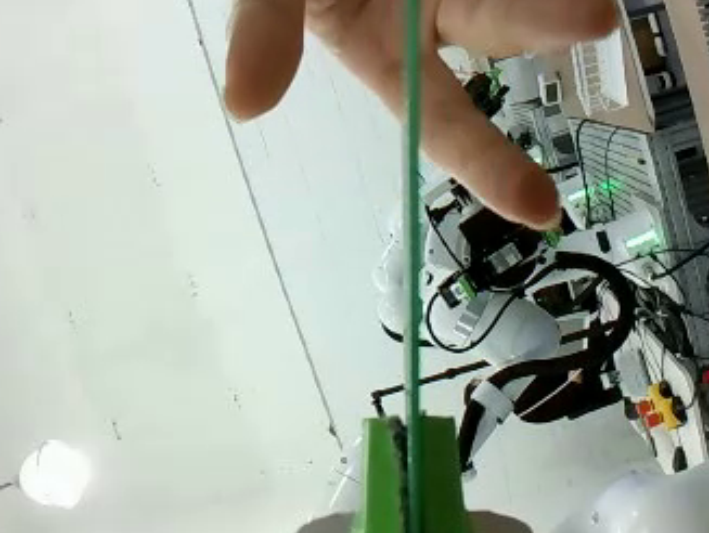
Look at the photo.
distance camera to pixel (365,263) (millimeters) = 5625
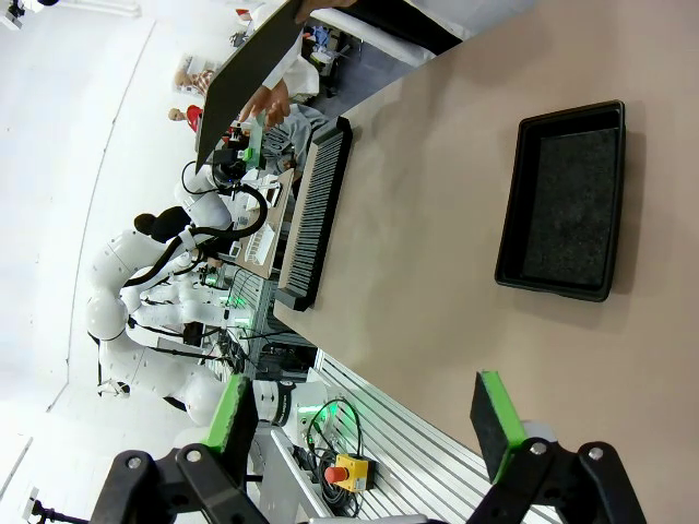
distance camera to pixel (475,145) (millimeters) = 509
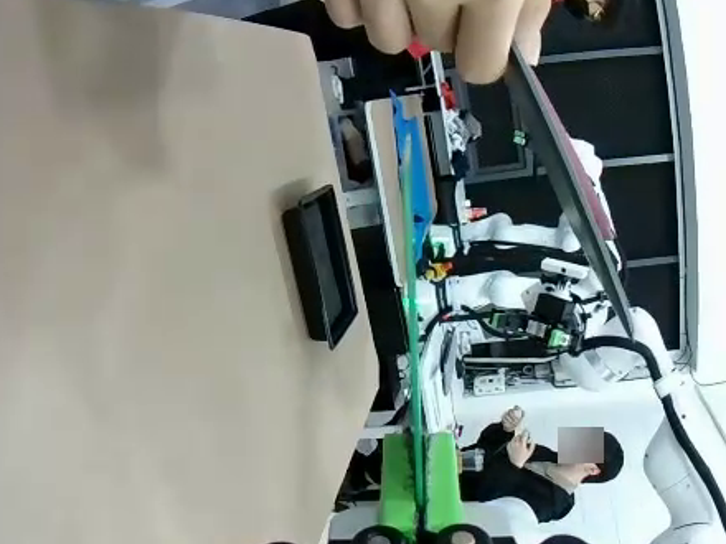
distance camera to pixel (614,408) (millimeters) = 4399
